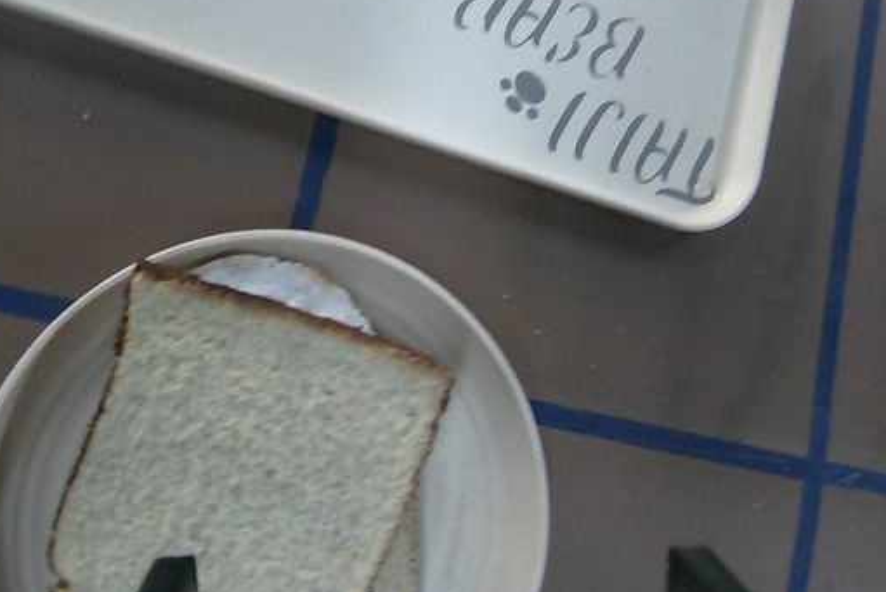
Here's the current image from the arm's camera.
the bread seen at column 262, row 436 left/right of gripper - left
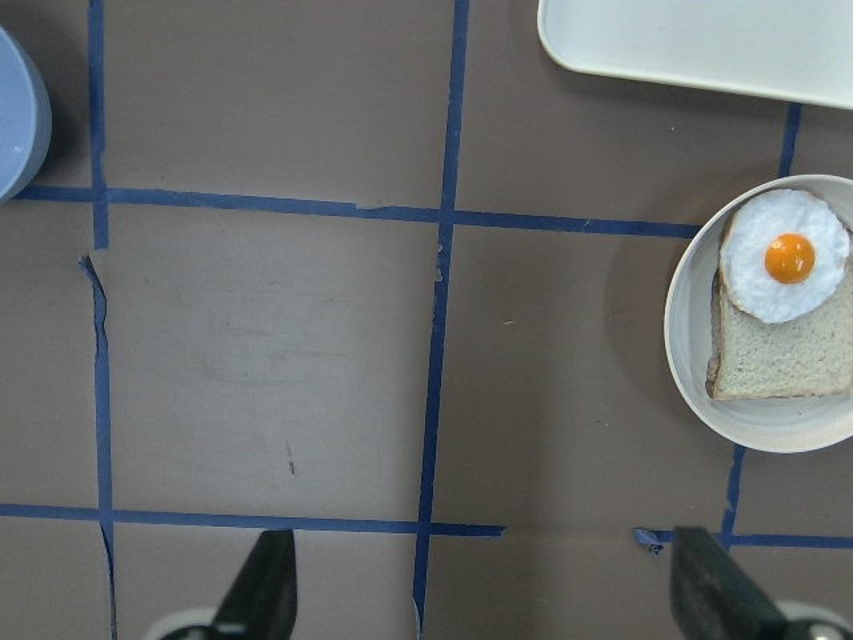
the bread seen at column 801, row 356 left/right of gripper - right
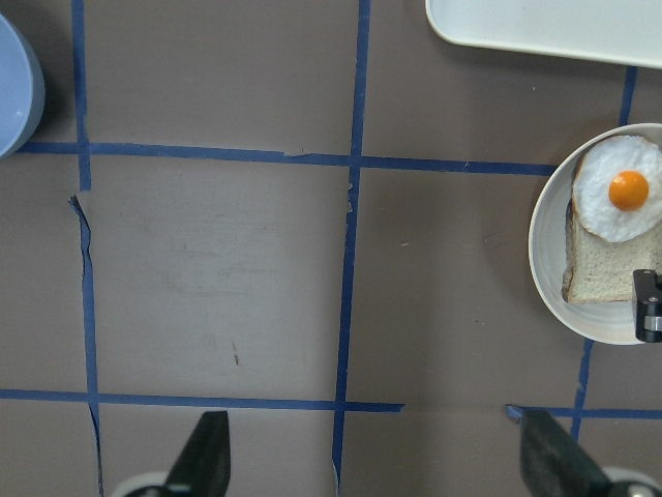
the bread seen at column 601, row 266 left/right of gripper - right
